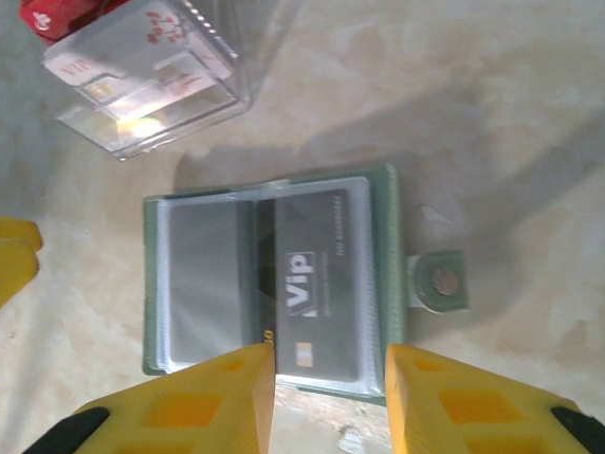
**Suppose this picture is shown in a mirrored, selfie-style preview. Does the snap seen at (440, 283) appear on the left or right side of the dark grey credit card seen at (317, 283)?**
left

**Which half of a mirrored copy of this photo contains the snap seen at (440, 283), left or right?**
left

